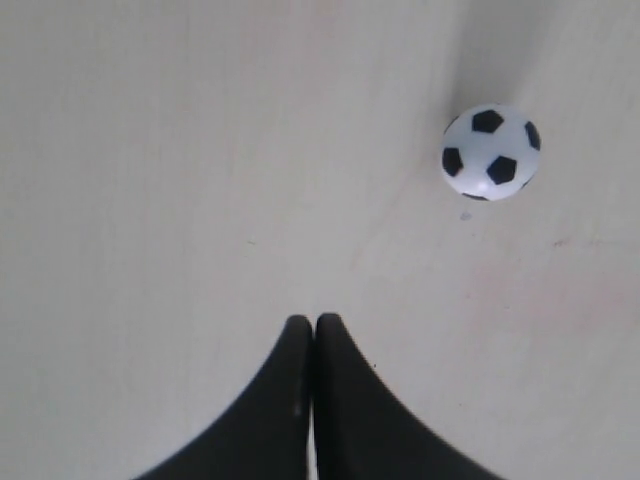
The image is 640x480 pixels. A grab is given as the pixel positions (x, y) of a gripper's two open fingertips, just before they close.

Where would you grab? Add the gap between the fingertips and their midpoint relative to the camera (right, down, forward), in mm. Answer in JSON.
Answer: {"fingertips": [[424, 199], [517, 74]], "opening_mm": 58, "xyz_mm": [59, -31, 194]}

